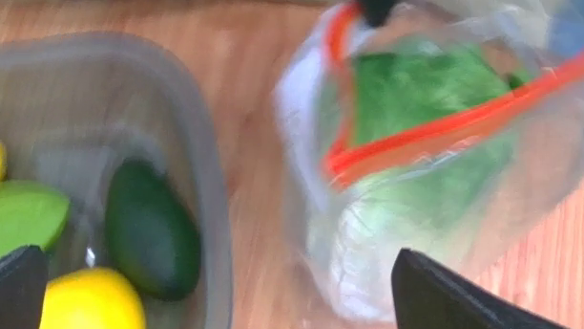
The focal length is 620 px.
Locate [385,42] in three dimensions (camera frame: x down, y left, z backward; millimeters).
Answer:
(-59, -44, -313)

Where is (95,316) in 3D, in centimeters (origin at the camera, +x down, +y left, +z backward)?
(8.7, 11.3, -34.4)

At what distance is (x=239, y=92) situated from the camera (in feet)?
1.522

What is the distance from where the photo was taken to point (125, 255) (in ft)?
1.220

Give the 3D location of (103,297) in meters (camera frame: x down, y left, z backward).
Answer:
(0.078, 0.111, -0.351)

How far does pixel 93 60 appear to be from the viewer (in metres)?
0.397

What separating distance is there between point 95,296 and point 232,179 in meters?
0.135

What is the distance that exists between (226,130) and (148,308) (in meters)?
0.139

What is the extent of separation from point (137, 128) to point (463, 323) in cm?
37.8

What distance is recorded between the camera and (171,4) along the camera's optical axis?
0.486 meters

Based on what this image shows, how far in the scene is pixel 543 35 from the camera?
0.438 metres

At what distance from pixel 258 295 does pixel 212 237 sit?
0.282 ft

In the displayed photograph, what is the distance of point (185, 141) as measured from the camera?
1.241 feet

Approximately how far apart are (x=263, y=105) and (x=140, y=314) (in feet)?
0.586

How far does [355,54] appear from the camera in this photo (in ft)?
1.039

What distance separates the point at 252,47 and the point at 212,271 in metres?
0.199

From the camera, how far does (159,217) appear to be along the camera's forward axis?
1.237ft

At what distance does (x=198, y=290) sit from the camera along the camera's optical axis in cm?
39.8
